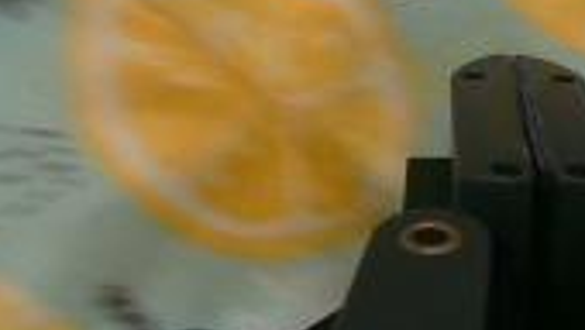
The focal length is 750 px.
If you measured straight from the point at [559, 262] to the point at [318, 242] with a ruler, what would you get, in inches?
2 in

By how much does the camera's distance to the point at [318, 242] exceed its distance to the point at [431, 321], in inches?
2 in.

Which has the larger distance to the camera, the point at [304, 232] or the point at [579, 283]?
the point at [304, 232]

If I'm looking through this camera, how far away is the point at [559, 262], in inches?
That's 3 in.

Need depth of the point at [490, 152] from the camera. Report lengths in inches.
About 3 in.

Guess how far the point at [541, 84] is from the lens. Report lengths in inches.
Somewhere near 4 in.

